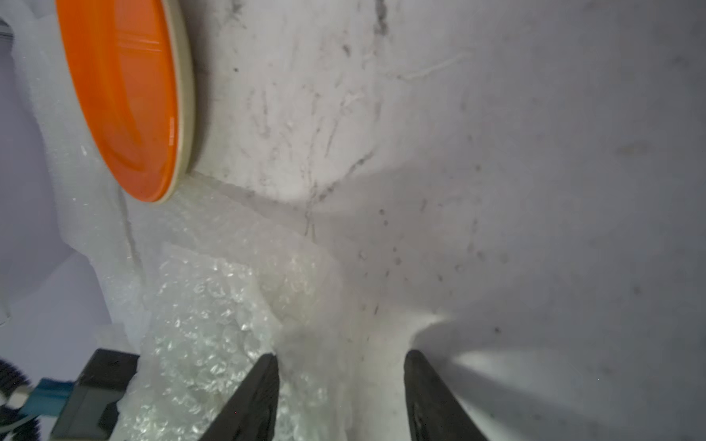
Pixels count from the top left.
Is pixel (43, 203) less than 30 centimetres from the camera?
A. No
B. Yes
A
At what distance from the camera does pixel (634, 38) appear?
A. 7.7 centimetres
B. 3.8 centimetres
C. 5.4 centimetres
C
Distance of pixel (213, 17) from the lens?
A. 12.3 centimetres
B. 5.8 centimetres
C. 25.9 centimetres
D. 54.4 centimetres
A
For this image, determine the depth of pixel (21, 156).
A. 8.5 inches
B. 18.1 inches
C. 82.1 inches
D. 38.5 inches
B
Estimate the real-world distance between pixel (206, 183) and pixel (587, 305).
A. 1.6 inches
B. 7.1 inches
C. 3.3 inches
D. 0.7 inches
B
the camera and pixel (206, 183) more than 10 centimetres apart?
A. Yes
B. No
A
